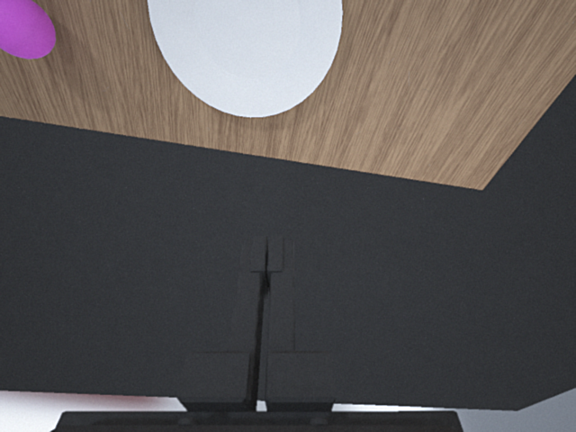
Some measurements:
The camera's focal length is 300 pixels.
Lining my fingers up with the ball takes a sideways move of 24.0 cm left.
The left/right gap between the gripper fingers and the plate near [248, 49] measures 3.6 cm left.
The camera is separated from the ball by 28.1 cm.
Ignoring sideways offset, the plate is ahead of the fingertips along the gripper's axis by 28.4 cm.
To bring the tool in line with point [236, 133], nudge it left.
